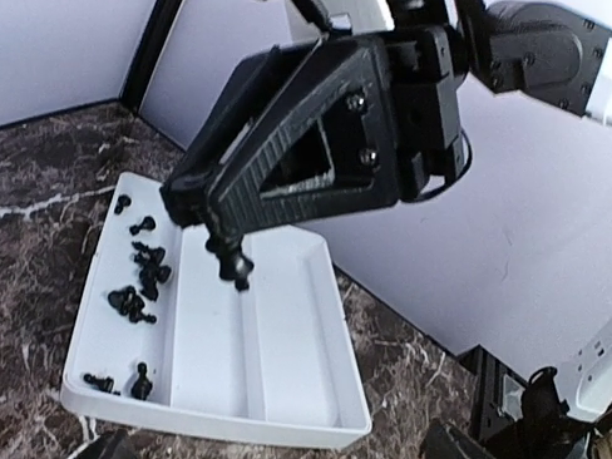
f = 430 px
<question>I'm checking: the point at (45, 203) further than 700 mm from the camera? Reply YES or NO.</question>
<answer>NO.</answer>
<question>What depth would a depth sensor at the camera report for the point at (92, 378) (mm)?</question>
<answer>294 mm.</answer>
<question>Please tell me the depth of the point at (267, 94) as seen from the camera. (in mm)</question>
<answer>161 mm.</answer>
